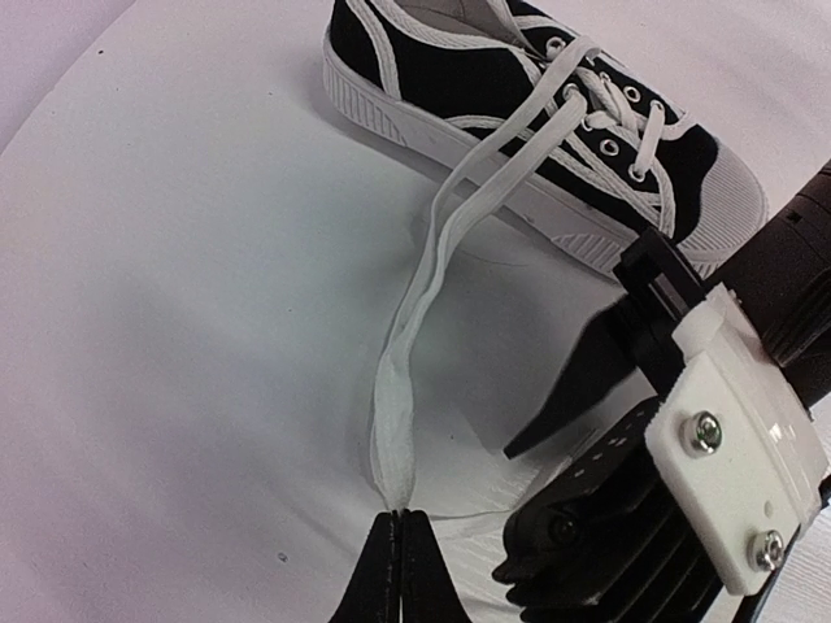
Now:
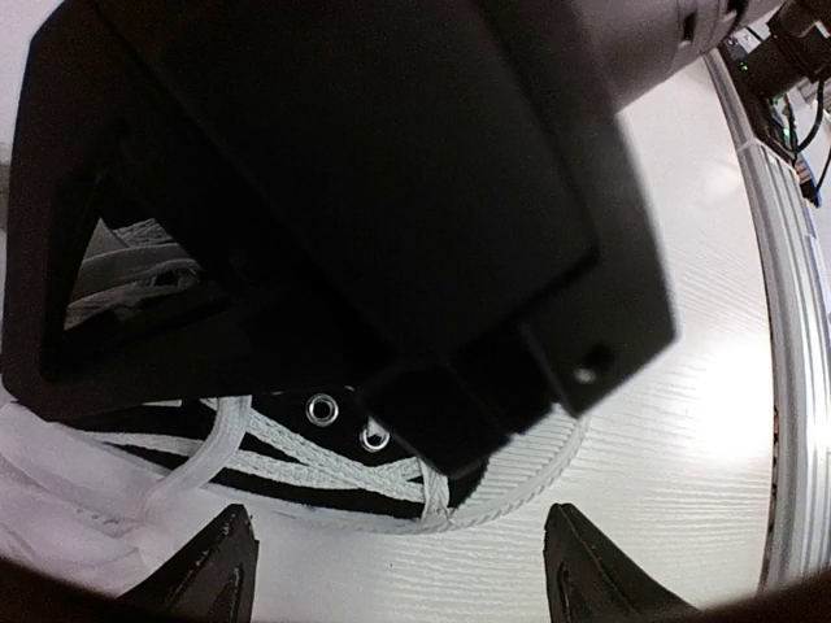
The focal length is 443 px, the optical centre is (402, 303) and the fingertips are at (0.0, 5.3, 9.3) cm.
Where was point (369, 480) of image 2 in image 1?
[629, 196]
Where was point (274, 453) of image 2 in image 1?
[579, 158]
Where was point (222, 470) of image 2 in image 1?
[548, 154]
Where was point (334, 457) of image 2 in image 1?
[612, 173]
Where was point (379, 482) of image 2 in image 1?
[635, 200]
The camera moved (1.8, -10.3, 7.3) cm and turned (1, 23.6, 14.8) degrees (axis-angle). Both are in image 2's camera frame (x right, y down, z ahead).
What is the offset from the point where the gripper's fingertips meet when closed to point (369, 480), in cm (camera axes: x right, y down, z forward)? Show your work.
Match in image 1: (629, 196)
Lens distortion: too large to triangulate
Depth by eye ≈ 11.0 cm
Right of the camera ≈ -0.9 cm
Down from the camera ≈ 4.7 cm
From the fingertips = (right, down, depth) - fingertips = (-0.9, 4.7, 11.0) - (0.0, 5.3, 9.3) = (-0.9, -0.6, 1.7) cm
Would closing now pinch that exact spot? no
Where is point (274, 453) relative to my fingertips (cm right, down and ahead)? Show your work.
Match in image 1: (579, 158)
Lens distortion: too large to triangulate
Depth by eye ≈ 10.3 cm
Right of the camera ≈ -3.2 cm
Down from the camera ≈ 3.8 cm
From the fingertips = (right, down, depth) - fingertips = (-3.2, 3.8, 10.3) - (0.0, 5.3, 9.3) = (-3.2, -1.5, 1.0) cm
Would closing now pinch that exact spot? no
